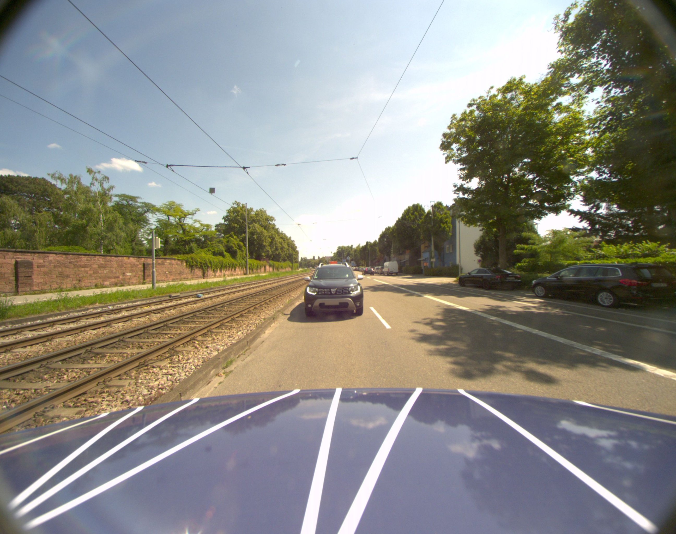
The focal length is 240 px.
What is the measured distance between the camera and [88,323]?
741cm

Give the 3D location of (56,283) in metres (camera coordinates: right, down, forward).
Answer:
(-14.52, 0.71, 12.20)

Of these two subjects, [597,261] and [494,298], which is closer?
[494,298]

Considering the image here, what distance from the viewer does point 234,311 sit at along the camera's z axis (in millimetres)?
9086

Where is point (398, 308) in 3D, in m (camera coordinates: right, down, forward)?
(2.25, 1.46, 8.97)

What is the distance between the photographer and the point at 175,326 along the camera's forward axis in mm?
6842

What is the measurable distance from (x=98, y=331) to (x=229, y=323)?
3.15 meters

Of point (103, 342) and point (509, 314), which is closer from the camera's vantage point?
point (103, 342)

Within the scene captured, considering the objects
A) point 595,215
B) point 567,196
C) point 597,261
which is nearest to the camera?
point 567,196

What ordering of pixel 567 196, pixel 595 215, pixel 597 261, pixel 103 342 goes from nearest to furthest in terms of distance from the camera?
1. pixel 103 342
2. pixel 567 196
3. pixel 597 261
4. pixel 595 215

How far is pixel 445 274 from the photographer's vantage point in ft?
116

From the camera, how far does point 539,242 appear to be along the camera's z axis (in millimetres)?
20710

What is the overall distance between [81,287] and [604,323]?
23.0 metres

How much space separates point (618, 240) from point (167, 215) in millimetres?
69056

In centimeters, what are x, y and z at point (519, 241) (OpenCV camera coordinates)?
(1747, -275, 2295)

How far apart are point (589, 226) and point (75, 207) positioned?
59.3 meters

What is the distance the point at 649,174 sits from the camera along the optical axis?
842cm

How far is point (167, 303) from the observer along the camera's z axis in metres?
10.8

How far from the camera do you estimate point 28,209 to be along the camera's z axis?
3080cm

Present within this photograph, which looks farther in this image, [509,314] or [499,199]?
[499,199]

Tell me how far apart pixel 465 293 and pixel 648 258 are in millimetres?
12709

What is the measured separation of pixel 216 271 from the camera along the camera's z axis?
2811 centimetres

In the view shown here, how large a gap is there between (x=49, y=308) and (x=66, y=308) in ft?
1.38
